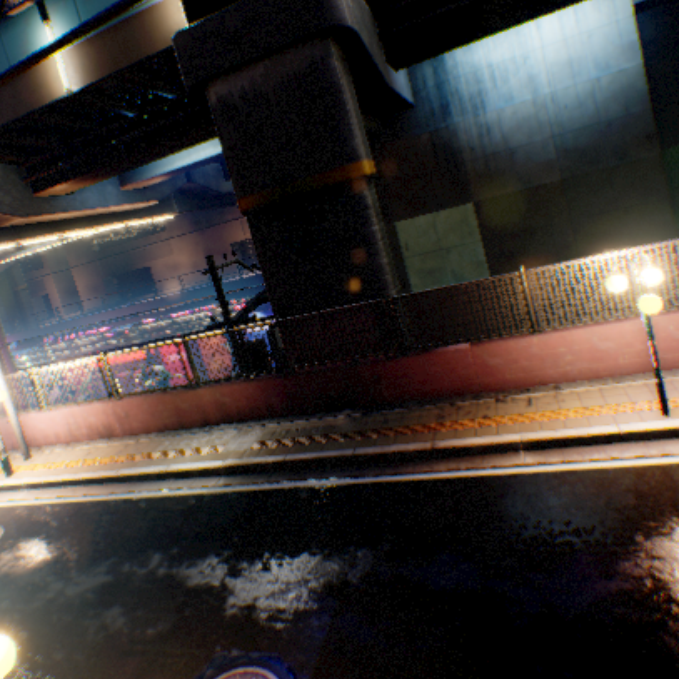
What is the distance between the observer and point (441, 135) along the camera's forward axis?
785 inches

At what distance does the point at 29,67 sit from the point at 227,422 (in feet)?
37.2

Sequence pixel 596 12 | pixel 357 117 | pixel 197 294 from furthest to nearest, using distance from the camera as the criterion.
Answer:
pixel 197 294 → pixel 596 12 → pixel 357 117

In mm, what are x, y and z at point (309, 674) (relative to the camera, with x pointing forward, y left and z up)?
(5870, 361, -3408)

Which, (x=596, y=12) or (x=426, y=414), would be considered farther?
(x=596, y=12)

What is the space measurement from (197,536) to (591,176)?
1763cm

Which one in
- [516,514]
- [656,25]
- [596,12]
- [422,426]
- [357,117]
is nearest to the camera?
[516,514]

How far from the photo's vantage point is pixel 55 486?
12119 millimetres

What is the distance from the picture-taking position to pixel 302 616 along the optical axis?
6667 mm

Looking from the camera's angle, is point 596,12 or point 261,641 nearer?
point 261,641

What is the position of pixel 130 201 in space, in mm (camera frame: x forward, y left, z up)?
(24422, 10214, 6781)

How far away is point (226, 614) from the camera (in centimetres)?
696

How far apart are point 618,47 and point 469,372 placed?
14.1m

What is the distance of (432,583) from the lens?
6.75 meters

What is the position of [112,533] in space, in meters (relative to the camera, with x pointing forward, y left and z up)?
(9.56, 4.12, -3.44)

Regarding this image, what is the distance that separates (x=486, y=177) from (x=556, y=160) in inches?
92.2

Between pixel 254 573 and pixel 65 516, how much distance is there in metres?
5.30

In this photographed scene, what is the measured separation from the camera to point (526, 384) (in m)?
10.7

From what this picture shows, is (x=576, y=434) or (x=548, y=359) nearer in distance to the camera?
(x=576, y=434)

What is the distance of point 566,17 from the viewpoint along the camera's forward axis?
17.9 m

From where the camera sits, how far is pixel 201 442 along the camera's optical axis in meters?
12.1

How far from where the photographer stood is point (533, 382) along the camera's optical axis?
1068 centimetres

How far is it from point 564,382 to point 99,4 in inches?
561
